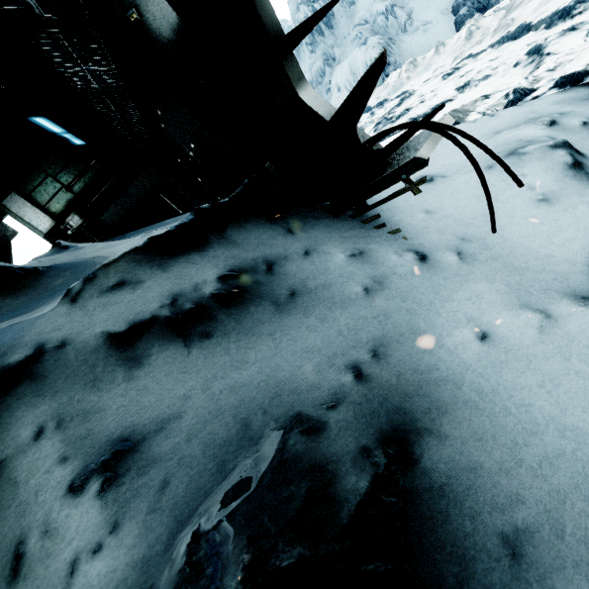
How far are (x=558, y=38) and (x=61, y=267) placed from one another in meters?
7.61

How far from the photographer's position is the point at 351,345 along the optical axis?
1.34 meters

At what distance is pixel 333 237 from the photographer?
6.17ft

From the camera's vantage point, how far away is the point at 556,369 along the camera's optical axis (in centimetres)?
123

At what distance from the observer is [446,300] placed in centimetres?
152

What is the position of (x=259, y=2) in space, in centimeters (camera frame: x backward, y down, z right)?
(-145, -135, -16)

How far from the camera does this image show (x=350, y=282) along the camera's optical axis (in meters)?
1.60

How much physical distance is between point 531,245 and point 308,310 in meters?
1.37

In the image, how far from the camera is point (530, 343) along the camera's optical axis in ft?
4.29

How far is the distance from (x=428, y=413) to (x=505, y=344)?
19.9 inches

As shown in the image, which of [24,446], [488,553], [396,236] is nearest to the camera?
[488,553]

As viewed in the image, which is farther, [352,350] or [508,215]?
[508,215]

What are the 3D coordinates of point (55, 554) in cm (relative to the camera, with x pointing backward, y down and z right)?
(-81, 64, -59)

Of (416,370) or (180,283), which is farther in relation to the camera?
(180,283)

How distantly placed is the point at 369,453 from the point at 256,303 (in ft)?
2.63

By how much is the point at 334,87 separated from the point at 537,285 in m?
20.5

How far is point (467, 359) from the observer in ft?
4.23

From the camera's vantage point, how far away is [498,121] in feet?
10.0

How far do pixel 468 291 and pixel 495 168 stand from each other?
1306mm

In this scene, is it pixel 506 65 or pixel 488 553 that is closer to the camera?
pixel 488 553

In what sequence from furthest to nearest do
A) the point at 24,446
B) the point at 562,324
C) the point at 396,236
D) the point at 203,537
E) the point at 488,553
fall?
the point at 396,236, the point at 562,324, the point at 24,446, the point at 488,553, the point at 203,537

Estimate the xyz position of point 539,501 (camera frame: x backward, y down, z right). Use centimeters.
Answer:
(-92, 60, 72)

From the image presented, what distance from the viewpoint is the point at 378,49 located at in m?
15.6
